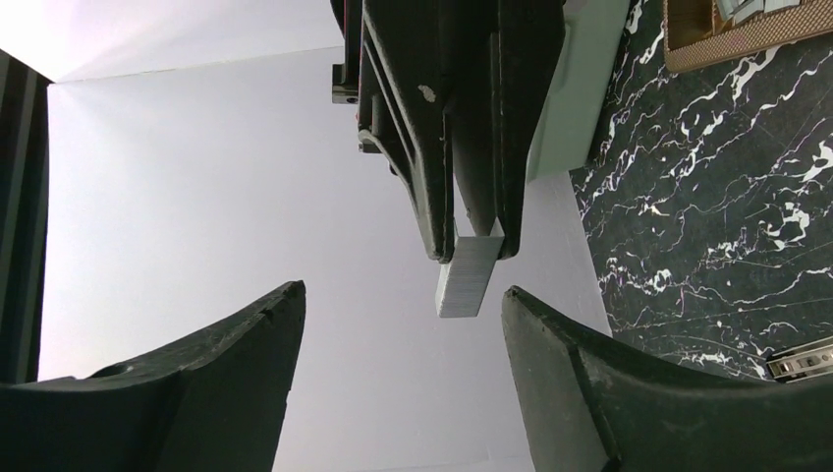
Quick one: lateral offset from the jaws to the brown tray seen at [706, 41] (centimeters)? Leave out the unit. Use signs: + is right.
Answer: +24.1
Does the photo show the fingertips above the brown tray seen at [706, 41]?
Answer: no
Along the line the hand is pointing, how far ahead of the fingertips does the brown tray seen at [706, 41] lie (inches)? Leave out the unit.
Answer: 10.0
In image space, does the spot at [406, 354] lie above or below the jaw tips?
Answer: below
